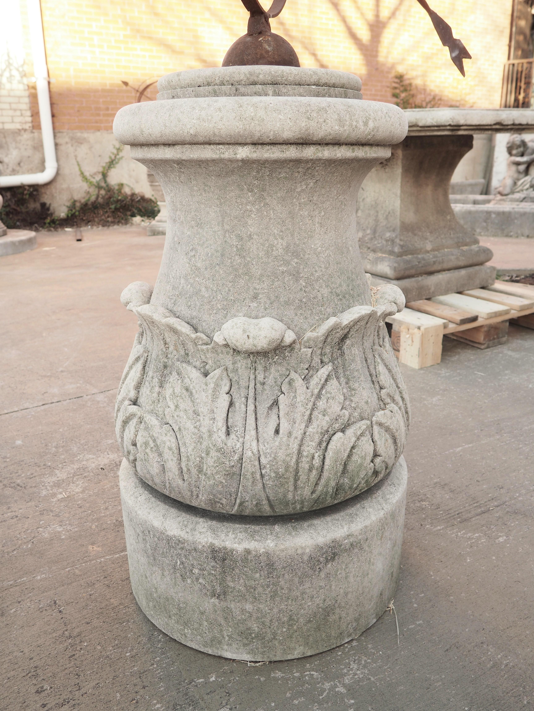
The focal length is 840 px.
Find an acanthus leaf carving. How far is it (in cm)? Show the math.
Position in the image: (263, 409)
Endpoints: (118, 415), (406, 402)
Size in pixels = √((406 - 118)² + (415 - 402)²) = 288 px
Real size ≈ 47.4 cm
Depth = focal length × real size / size in pixels = 840 × 47.4 / 288 = 138.2 cm
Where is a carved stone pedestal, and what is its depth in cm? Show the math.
Position in the image: (259, 365)
Endpoints: (259, 66), (263, 655)
Size in pixels = √((263 - 259)² + (655 - 66)²) = 589 px
Real size ≈ 97.6 cm
Depth = focal length × real size / size in pixels = 840 × 97.6 / 589 = 139.2 cm
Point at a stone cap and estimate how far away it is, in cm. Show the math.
Position in the image: (260, 121)
Endpoints: (113, 123), (406, 121)
Size in pixels = √((406 - 113)² + (123 - 121)²) = 293 px
Real size ≈ 44.4 cm
Depth = focal length × real size / size in pixels = 840 × 44.4 / 293 = 127.3 cm
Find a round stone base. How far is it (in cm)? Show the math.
Position in the image: (263, 571)
Endpoints: (131, 571), (398, 569)
Size in pixels = √((398 - 131)² + (571 - 569)²) = 267 px
Real size ≈ 45.3 cm
Depth = focal length × real size / size in pixels = 840 × 45.3 / 267 = 142.5 cm
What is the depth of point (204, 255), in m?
1.415
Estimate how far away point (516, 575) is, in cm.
162.1
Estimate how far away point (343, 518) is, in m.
1.426
